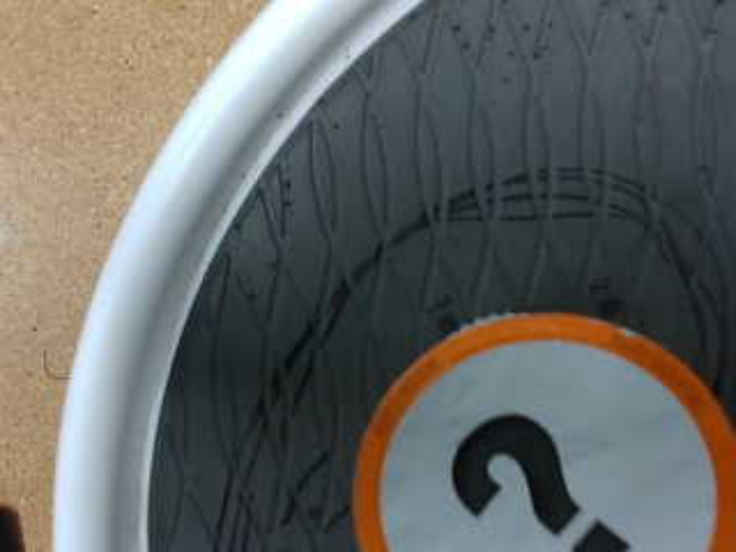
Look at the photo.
camera range to the point at (x=564, y=88) (centimeters): 12.8
the point at (x=491, y=309) z distance from camera (centimeters): 13.5
lens-to-point at (x=242, y=81) distance (centimeters): 12.4
depth at the point at (x=698, y=474) (centimeters): 9.1
the point at (x=93, y=175) distance from viewpoint (centimeters): 32.1
the point at (x=327, y=297) compared to the point at (x=60, y=215), nearer: point at (x=327, y=297)
